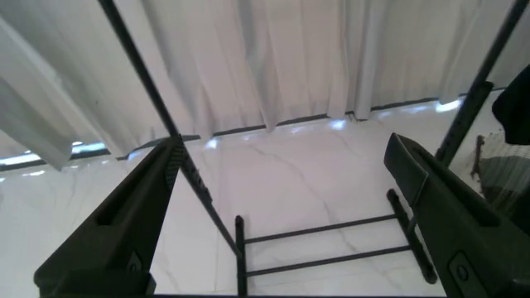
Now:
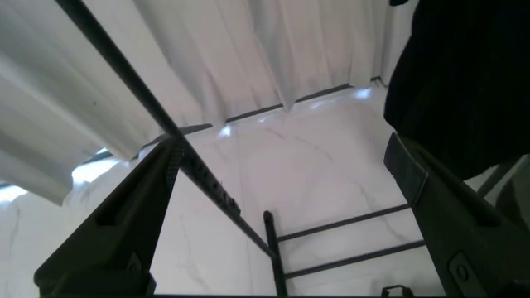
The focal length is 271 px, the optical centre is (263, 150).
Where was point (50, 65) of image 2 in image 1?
[65, 65]
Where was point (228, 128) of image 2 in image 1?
[214, 141]
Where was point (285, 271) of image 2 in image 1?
[247, 270]
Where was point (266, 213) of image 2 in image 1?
[238, 217]
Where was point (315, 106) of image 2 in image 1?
[295, 131]
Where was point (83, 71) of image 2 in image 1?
[93, 73]
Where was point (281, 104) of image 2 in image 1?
[265, 125]
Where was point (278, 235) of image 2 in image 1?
[246, 238]
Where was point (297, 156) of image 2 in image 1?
[273, 171]
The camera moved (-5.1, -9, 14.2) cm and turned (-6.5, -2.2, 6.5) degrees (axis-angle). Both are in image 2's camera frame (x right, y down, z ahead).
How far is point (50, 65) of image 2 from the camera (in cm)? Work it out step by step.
Same point in image 1: (65, 65)
Lens distortion: small
Without the rotation = (65, 65) rotated by (6.5, 2.2, -6.5) degrees = (63, 56)
Disparity in x = 63 − 50 = 13 px
Pixels from centre = 63 − 263 = -200 px
Depth = (focal length × move right − pixels from centre × move ahead) / disparity = (271 × (-5.1) − (-200) × 14.2) / 13 = (-1382.1 − (-2840)) / 13 = 1457.9 / 13 = 112.1 cm
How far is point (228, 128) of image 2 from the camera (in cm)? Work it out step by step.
Same point in image 1: (214, 141)
Lens distortion: small
Without the rotation = (214, 141) rotated by (6.5, 2.2, -6.5) degrees = (222, 115)
Disparity in y = 115 − 128 = -13 px
Pixels from centre = 115 − 150 = -35 px
Depth = (focal length × move down − pixels from centre × move ahead) / disparity = (271 × (-9) − (-35) × 14.2) / (-13) = (-2439 − (-497)) / (-13) = -1942 / (-13) = 149.4 cm
